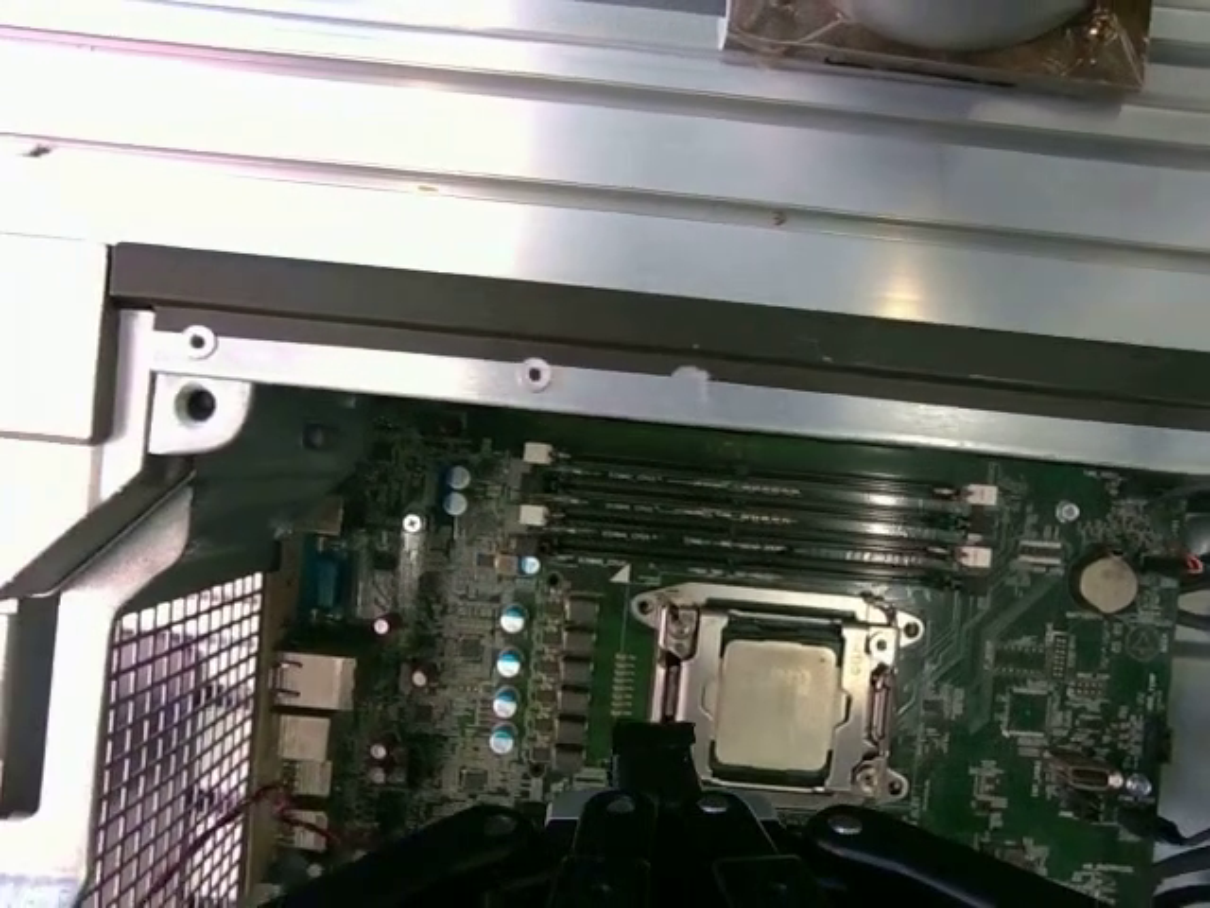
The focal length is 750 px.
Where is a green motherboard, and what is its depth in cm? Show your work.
Pixel: (532, 577)
Edge pixels: (284, 639), (1165, 696)
Span in pixels = √((1165 - 284)² + (696 - 639)²) = 883 px
True span ≈ 30.4 cm
Distance from the camera = focal length × true span / span in pixels = 750 × 30.4 / 883 = 25.8 cm
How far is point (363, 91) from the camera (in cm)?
28.0
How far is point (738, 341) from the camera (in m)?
0.11
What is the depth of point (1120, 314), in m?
0.29
